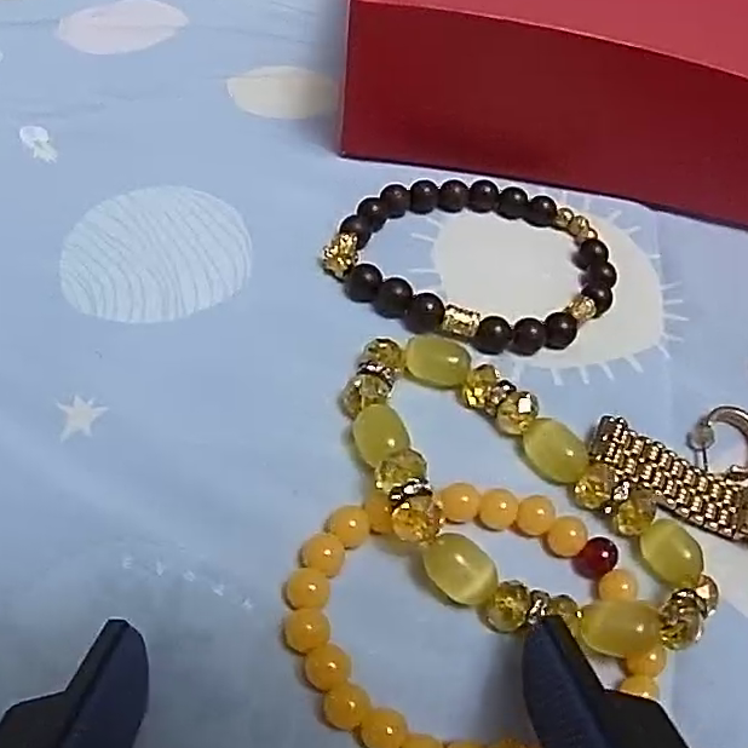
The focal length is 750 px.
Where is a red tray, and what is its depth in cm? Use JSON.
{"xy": [628, 70], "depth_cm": 15.8}
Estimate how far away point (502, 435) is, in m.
0.148
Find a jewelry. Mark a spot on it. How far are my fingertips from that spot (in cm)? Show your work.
Where the fingertips would meet: pixel (330, 629), depth ~ 13.1 cm
Jewelry: pixel (366, 283), depth ~ 16.3 cm
Ahead = object depth - fingertip depth = 16.3 - 13.1 = 3.2 cm
Right of the fingertips ~ 0.8 cm
Down from the fingertips ~ -6.8 cm
Straight-line distance = sqrt(ahead**2 + right**2 + down**2) = sqrt(3.2**2 + 0.8**2 + (-6.8)**2) = 7.6 cm
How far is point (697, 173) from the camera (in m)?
0.180
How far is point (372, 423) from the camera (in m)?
0.142
